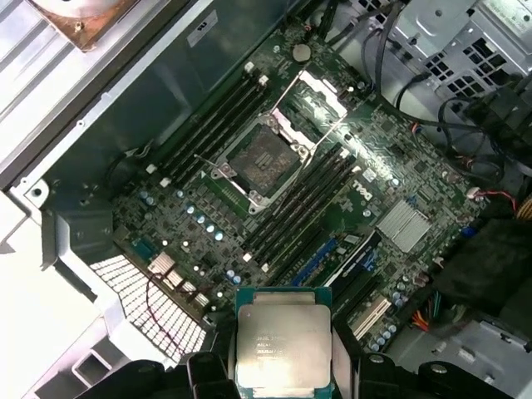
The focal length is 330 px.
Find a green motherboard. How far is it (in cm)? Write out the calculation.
Pixel: (291, 183)
Opposite edges: (198, 321), (394, 116)
Apparent size = sqrt((394 - 198)^2 + (321 - 116)^2) = 284 px
True size: about 30.1 cm
Depth = focal length * true size / apparent size = 330 * 30.1 / 284 = 35.0 cm
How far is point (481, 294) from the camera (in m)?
0.271
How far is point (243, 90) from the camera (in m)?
0.355
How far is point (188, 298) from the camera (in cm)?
33.6
